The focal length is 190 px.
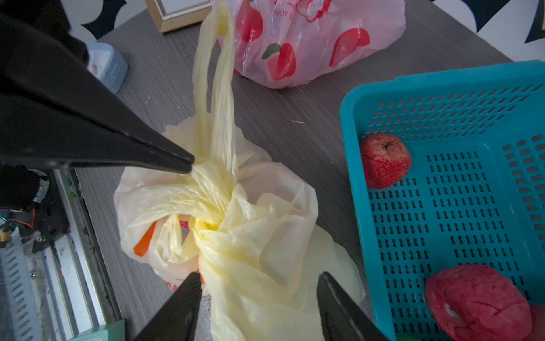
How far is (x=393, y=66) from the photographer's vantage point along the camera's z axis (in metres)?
0.329

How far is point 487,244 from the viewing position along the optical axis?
0.782 feet

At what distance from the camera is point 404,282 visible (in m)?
0.238

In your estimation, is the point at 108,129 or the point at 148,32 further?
the point at 148,32

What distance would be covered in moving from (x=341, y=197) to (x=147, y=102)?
399 mm

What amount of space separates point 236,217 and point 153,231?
69mm

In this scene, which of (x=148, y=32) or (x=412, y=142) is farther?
(x=148, y=32)

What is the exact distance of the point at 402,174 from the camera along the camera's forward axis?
22.7cm

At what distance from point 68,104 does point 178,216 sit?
0.084 m

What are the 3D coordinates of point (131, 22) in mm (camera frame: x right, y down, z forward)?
(-308, -325, 446)

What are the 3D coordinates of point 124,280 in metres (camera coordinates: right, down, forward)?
(-0.212, 0.154, 0.291)

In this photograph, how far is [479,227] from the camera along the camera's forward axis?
24.7cm

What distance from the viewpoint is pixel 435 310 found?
211 mm

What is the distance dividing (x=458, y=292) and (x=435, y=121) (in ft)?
0.586

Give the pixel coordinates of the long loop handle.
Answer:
[212, 74]

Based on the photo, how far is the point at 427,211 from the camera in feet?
0.842

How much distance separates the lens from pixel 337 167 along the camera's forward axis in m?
0.294

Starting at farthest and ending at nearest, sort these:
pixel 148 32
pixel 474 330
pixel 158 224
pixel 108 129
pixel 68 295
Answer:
pixel 148 32 > pixel 68 295 > pixel 474 330 > pixel 158 224 > pixel 108 129
